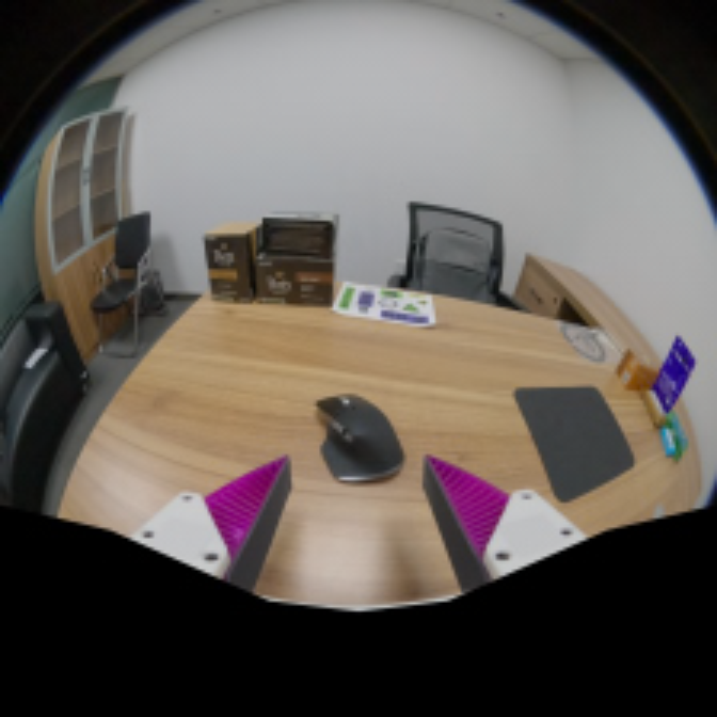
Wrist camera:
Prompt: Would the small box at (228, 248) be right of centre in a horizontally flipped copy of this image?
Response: Yes

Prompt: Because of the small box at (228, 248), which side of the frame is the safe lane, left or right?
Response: Right

